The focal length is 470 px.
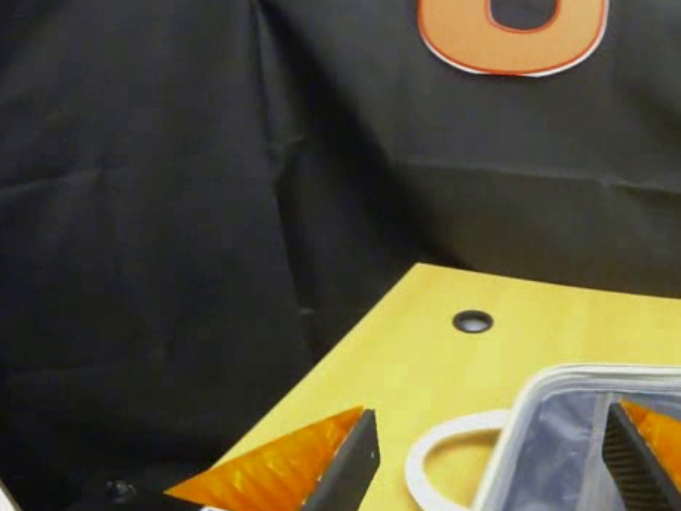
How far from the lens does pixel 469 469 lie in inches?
13.18

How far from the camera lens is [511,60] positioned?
0.529 m

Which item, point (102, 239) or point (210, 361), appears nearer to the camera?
point (102, 239)

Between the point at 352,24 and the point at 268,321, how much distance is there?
0.568 m

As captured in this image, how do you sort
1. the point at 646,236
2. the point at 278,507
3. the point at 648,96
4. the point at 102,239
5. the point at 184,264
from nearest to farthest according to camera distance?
the point at 278,507 → the point at 648,96 → the point at 646,236 → the point at 102,239 → the point at 184,264

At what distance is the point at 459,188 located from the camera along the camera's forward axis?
0.637m

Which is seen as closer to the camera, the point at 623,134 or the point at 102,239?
the point at 623,134

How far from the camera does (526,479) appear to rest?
27.2 centimetres

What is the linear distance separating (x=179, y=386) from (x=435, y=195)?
56.3 cm

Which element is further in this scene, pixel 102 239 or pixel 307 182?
pixel 307 182

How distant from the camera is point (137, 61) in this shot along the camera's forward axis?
55.8 cm

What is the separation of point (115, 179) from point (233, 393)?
0.460 m

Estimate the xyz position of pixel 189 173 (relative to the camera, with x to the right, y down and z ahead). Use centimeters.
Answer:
(-23.3, -12.9, 66.8)

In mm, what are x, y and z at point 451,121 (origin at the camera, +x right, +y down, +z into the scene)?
(147, -210, 606)

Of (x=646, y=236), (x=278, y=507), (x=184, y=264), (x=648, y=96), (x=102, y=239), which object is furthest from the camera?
(x=184, y=264)

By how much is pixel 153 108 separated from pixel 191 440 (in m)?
0.632

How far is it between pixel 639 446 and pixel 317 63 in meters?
0.682

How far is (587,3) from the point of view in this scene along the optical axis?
44.6cm

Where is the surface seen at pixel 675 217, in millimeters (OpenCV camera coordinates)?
(429, -52, 487)

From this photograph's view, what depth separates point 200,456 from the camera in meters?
0.807

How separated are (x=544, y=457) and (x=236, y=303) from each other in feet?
1.938

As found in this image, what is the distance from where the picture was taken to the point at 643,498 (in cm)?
8.4

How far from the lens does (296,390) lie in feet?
1.508
